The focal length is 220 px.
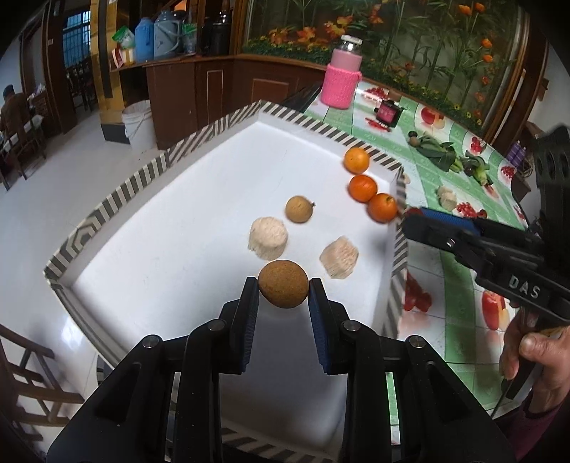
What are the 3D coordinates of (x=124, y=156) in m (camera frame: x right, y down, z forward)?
(-1.323, -0.639, 1.410)

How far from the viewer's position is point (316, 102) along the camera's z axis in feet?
1.50

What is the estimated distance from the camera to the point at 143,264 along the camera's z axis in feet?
0.47

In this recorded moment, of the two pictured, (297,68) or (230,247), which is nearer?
(230,247)

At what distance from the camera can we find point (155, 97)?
1.12m

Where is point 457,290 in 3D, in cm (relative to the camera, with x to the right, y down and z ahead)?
(20.3, 6.6, 18.8)

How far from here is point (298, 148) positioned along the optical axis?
0.28m

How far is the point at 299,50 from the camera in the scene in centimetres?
96.1

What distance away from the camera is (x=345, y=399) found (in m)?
0.11

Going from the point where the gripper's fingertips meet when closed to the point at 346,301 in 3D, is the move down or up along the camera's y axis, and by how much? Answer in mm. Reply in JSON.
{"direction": "down", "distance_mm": 19}

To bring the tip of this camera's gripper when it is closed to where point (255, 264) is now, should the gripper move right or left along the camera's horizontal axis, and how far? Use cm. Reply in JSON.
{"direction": "left", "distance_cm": 2.1}

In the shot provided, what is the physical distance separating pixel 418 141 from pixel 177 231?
0.49 meters

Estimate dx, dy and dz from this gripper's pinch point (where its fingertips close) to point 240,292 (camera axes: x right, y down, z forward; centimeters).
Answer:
(-3.0, 0.8, 2.0)

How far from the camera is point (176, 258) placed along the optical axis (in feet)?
0.51

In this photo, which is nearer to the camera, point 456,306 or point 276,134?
point 456,306

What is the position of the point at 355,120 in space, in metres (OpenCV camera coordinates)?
(0.163, -0.251, 0.425)

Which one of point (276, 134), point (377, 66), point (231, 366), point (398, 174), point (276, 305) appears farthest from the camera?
point (377, 66)

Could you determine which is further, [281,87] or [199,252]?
[281,87]

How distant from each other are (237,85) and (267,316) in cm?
147.0

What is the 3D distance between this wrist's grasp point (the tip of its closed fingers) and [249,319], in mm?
45

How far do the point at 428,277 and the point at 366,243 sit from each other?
84 mm

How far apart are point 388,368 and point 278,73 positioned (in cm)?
142.4

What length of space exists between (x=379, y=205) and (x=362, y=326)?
16.3cm

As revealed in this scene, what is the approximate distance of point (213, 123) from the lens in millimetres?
212

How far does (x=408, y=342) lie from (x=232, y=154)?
0.805 ft

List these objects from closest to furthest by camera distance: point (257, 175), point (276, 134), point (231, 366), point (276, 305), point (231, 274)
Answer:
point (231, 366) < point (276, 305) < point (231, 274) < point (257, 175) < point (276, 134)

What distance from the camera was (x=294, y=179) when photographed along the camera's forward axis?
9.33 inches
